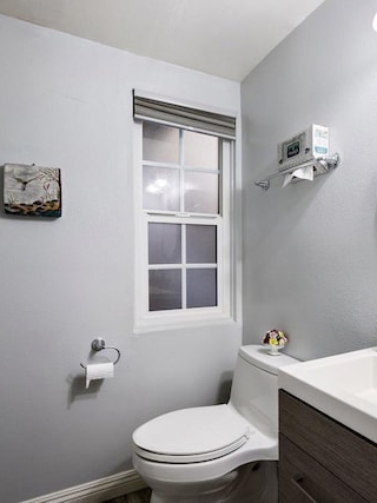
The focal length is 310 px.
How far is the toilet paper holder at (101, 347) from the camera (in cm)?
164.4
